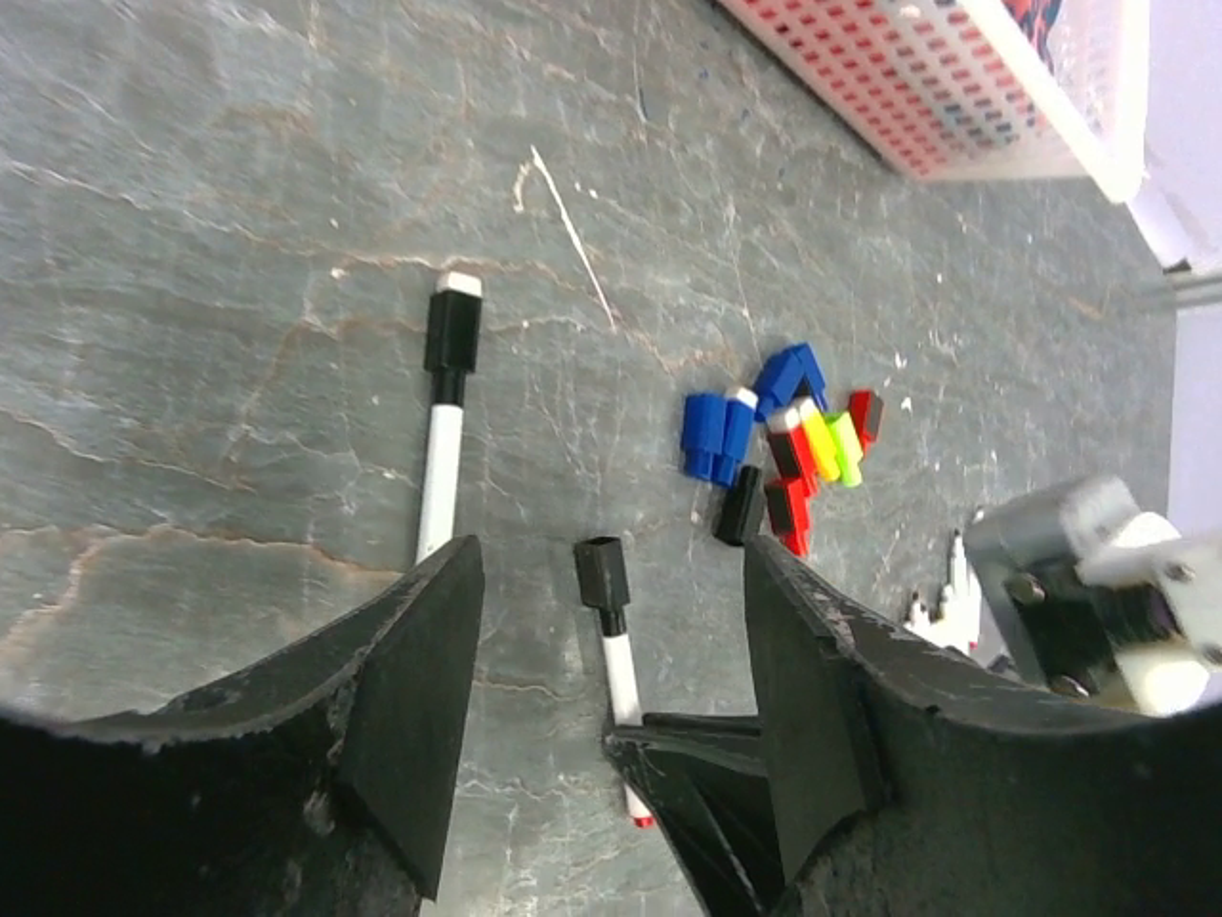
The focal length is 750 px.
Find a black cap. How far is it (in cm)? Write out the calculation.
Position in the image: (739, 516)
Edge pixels: (731, 545), (756, 469)
Size in pixels = sqrt((756 - 731)**2 + (545 - 469)**2) = 80 px
Physical size ~ 3.4 cm
Distance = focal length * physical size / size in pixels = 750 * 3.4 / 80 = 31.9 cm
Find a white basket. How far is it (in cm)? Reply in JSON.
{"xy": [940, 81], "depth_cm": 30.9}
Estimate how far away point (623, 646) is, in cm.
25.7
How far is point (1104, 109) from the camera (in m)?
0.366
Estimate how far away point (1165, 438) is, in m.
0.739
